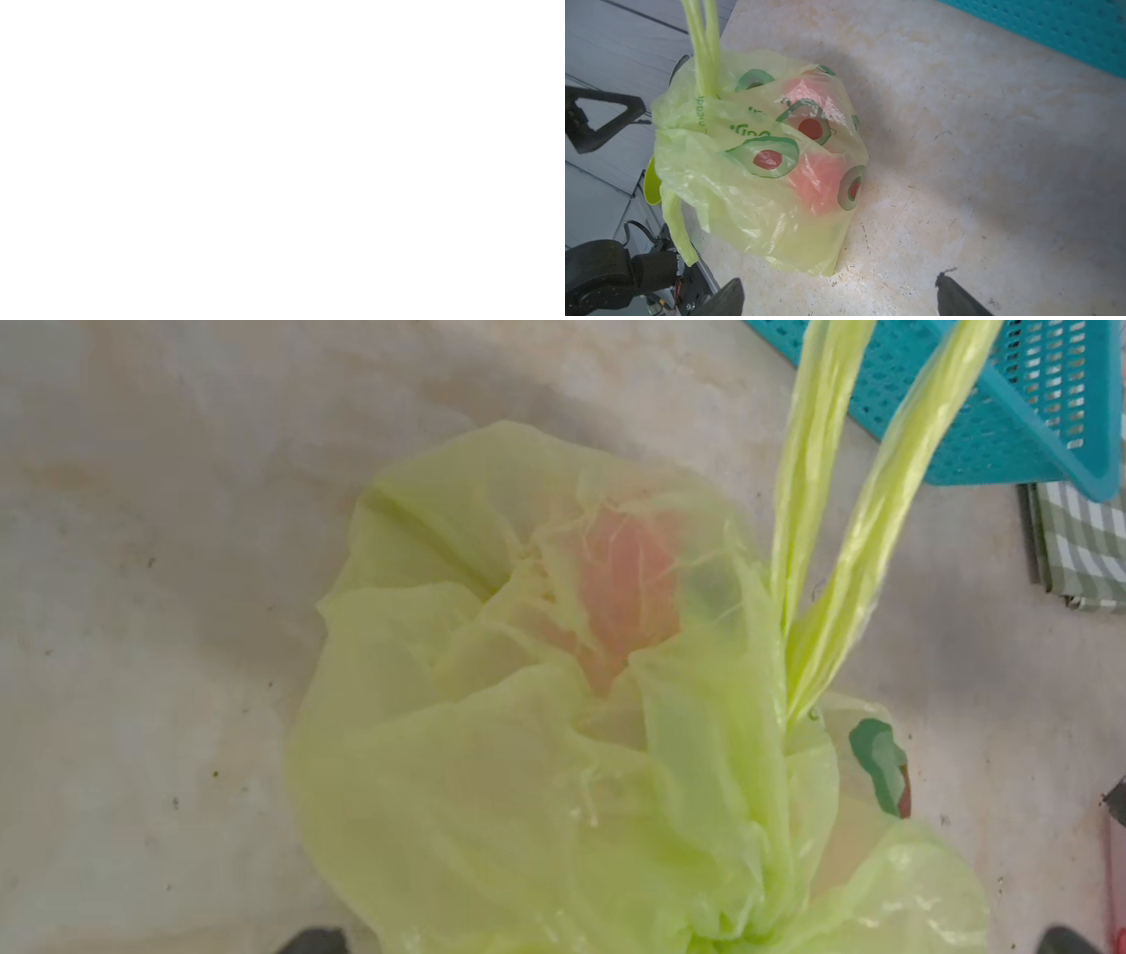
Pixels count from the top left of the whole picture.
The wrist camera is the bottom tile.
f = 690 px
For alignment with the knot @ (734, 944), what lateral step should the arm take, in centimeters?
Right: 1.4 centimeters
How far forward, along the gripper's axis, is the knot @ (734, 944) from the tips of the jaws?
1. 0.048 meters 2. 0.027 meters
2. 0.027 meters
